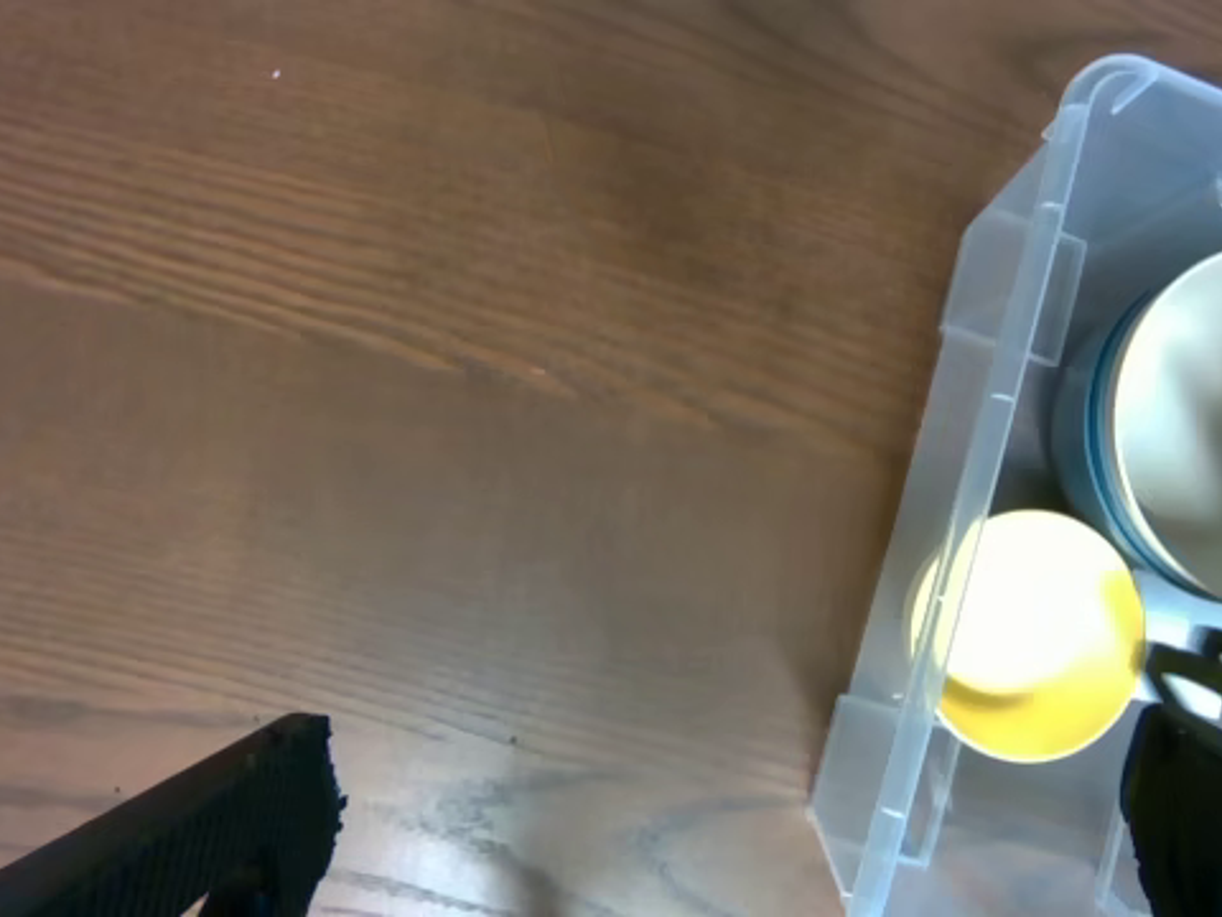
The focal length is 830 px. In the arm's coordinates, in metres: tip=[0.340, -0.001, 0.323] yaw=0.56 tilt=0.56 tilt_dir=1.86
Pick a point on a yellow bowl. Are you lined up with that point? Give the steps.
Yellow bowl: pixel (1045, 648)
Spot straight below the gripper: (600, 577)
Error right in the image: about 0.229 m
Error up in the image: about -0.035 m
Image right, in the arm's axes = (cos(yaw), sin(yaw)) = (cos(0.56), sin(0.56)) = (0.847, 0.531)
Image up, in the arm's axes = (-sin(yaw), cos(yaw)) = (-0.531, 0.847)
Move = error right * image right + error up * image up = 0.229 * (0.847, 0.531) + (-0.035) * (-0.531, 0.847) = (0.213, 0.092) m
Goal = tip + move = (0.340, -0.001) + (0.213, 0.092) = (0.553, 0.091) m
Length of the move = sqrt(0.213^2 + 0.092^2) = 0.232 m
Lined up (within 0.02 m)? 0.232 >= 0.02, so no
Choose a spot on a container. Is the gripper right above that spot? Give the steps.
Container: pixel (1174, 174)
Spot straight below the gripper: (600, 577)
Error right in the image: about 0.260 m
Error up in the image: about 0.194 m
Image right, in the arm's axes = (cos(yaw), sin(yaw)) = (cos(0.56), sin(0.56)) = (0.847, 0.531)
Image up, in the arm's axes = (-sin(yaw), cos(yaw)) = (-0.531, 0.847)
Move = error right * image right + error up * image up = 0.260 * (0.847, 0.531) + 0.194 * (-0.531, 0.847) = (0.117, 0.302) m
Goal = tip + move = (0.340, -0.001) + (0.117, 0.302) = (0.457, 0.301) m
Length of the move = sqrt(0.117^2 + 0.302^2) = 0.324 m
Lined up (within 0.02 m)? 0.324 >= 0.02, so no
